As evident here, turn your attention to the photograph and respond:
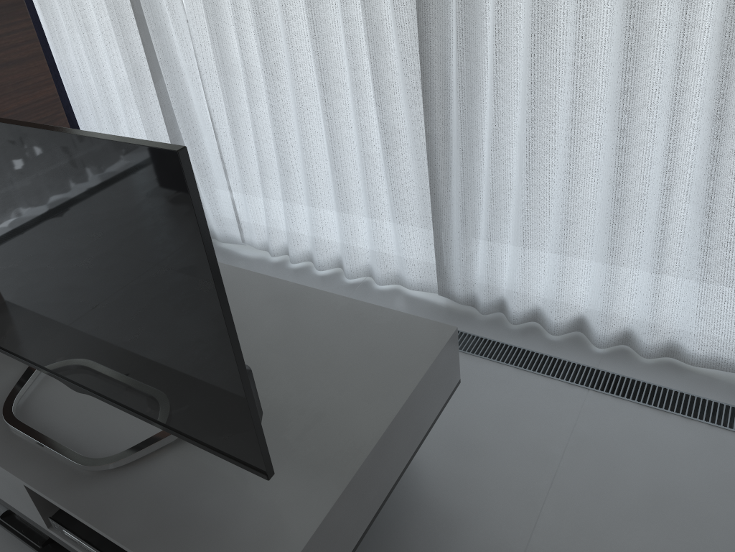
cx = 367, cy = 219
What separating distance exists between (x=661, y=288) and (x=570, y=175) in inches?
18.8

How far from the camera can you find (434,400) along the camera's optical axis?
65.4 inches

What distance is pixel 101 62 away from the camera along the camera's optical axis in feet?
10.1

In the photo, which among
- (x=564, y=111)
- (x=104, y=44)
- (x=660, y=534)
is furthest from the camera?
(x=104, y=44)

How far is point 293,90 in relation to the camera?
2.52 metres

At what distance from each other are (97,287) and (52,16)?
2.38 metres

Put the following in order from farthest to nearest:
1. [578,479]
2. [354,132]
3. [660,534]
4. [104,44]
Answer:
[104,44] → [354,132] → [578,479] → [660,534]

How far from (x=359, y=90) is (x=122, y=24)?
1.25 meters

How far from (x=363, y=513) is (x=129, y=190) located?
0.88 m

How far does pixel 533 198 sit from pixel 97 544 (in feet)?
5.21

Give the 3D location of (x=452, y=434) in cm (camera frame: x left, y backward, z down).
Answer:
(-27, -204, 69)

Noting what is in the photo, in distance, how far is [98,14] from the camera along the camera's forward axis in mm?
2921

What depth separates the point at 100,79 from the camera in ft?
10.2

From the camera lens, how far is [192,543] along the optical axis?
4.06 feet

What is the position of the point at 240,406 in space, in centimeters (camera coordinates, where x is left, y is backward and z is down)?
(23, -117, 34)

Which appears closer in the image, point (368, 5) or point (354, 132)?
point (368, 5)

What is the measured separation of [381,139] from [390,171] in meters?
0.13

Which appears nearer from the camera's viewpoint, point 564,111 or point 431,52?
point 564,111

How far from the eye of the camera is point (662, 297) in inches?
82.2

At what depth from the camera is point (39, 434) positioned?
1522mm

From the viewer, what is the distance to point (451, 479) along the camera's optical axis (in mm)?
1891

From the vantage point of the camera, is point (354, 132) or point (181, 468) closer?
point (181, 468)

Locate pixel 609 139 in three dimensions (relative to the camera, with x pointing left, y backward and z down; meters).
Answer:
(-0.74, -1.94, -0.25)
